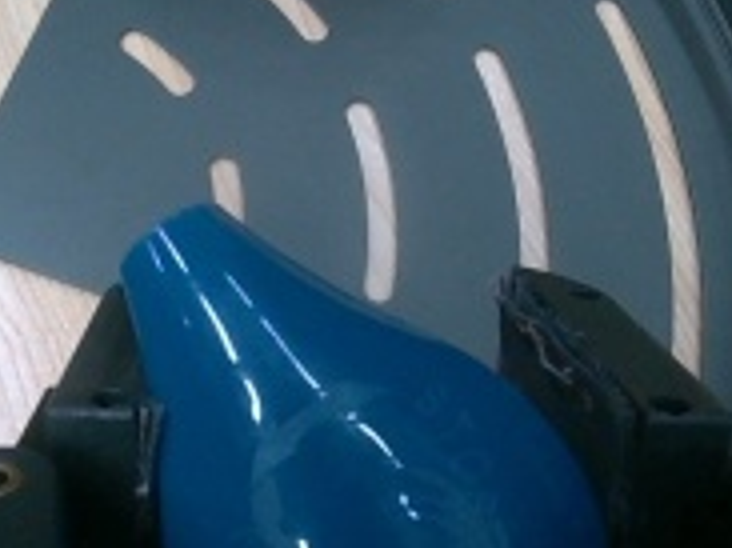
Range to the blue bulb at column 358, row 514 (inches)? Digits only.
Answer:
2.8
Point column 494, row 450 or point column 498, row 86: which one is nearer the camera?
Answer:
point column 494, row 450
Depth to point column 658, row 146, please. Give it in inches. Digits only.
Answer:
9.9
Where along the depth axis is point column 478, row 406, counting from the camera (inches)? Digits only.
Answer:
3.2
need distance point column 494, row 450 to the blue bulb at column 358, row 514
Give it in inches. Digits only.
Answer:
0.6
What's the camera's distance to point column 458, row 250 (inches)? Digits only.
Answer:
9.2
